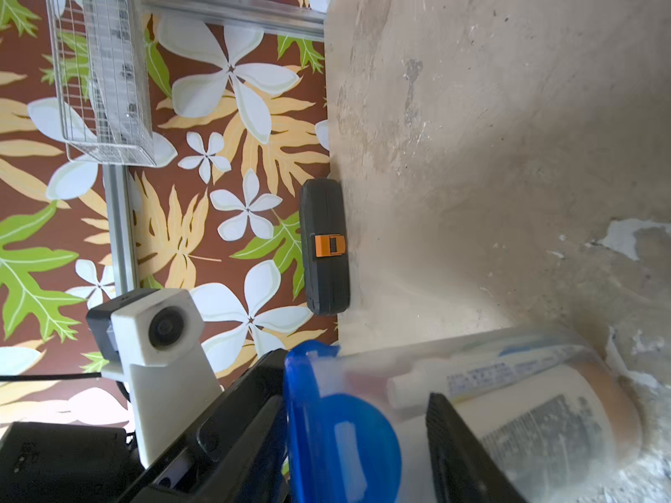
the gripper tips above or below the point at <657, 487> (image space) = above
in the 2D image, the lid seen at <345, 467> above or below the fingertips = below
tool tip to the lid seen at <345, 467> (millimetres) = 18
